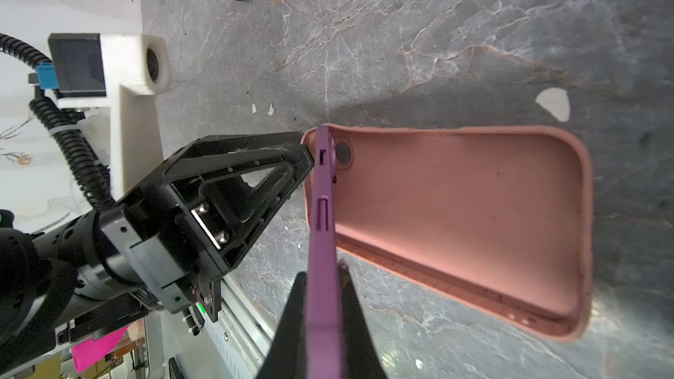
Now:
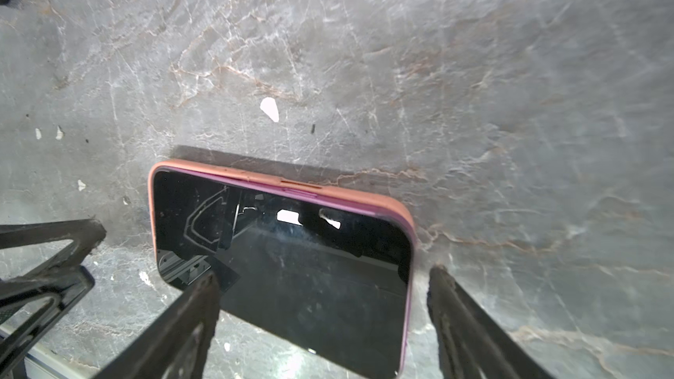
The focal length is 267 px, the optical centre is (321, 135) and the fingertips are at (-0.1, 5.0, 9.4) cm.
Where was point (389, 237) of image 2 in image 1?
out of view
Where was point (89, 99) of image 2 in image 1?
[302, 81]
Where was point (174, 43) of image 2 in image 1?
[410, 21]
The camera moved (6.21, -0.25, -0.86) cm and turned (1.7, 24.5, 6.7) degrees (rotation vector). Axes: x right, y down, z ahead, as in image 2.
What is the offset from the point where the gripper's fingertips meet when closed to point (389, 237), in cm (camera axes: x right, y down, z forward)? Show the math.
In image 1: out of view, so can't triangulate
Estimated depth ~ 11.0 cm
Right of the camera ~ 2.8 cm
Down from the camera ~ 3.9 cm
Offset = (right, down, depth) - fingertips = (2.8, 3.9, 11.0) - (-0.1, 5.0, 9.4) = (2.9, -1.1, 1.6) cm
Between the fingers? no
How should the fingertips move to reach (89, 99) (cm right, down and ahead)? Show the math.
In image 1: (302, 81)
Lens distortion: small
Without the rotation = (302, 81) rotated by (-1.7, -24.5, -6.7) degrees = (169, 93)
Parallax in x = 169 - 89 = 80 px
Pixels from centre = 169 - 321 = -152 px
Depth = (focal length * move right - pixels from centre * move ahead) / parallax = (267 * 6.21 - (-152) * (-0.86)) / 80 = (1658.07 - 130.72) / 80 = 1527.35 / 80 = 19.1 cm
Right of the camera ~ -16.8 cm
Down from the camera ~ -2.4 cm
Offset = (right, down, depth) - fingertips = (-16.8, -2.4, 19.1) - (-0.1, 5.0, 9.4) = (-16.7, -7.4, 9.7) cm
Between the fingers? no
